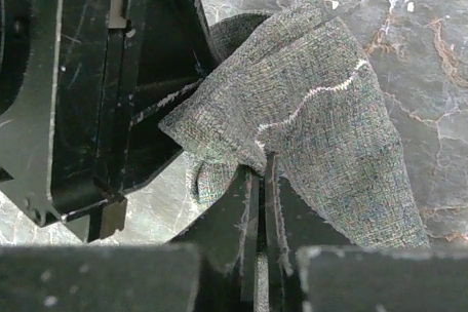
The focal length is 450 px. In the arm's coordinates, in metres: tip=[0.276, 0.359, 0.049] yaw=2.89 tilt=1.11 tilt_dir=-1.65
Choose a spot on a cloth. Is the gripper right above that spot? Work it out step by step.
Cloth: pixel (287, 102)
Where the gripper would land: (296, 173)
Offset right in the image: about 0.009 m (measured parallel to the ground, though from here the point appears left of the landing spot)
Offset up in the image: about 0.021 m
Image right, in the arm's axes = (cos(yaw), sin(yaw)) = (cos(2.89), sin(2.89)) = (-0.969, 0.249)
Image up, in the arm's axes = (-sin(yaw), cos(yaw)) = (-0.249, -0.969)
Move = offset right * image right + offset up * image up = 0.009 * (-0.969, 0.249) + 0.021 * (-0.249, -0.969) = (-0.014, -0.018) m
Goal = tip + move = (0.276, 0.359) + (-0.014, -0.018) = (0.262, 0.341) m
Distance to move = sqrt((-0.014)^2 + (-0.018)^2) = 0.023 m
Lined up (within 0.02 m)? 0.023 >= 0.02, so no
